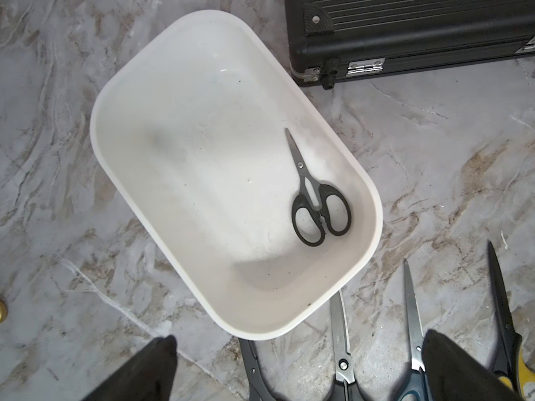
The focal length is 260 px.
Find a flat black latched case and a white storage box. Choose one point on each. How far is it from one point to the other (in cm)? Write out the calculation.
Flat black latched case: pixel (453, 13), depth ≈ 21.0 cm
White storage box: pixel (106, 153), depth ≈ 21.9 cm
Difference across the image ≈ 30.7 cm
Depth difference = 21.9 - 21.0 = 0.9 cm
Straight-line distance = √(difference across the image² + depth difference²) = √(30.7² + 0.9²) = 30.7 cm
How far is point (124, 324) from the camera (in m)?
0.274
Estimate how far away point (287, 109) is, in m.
0.263
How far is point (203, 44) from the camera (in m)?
0.238
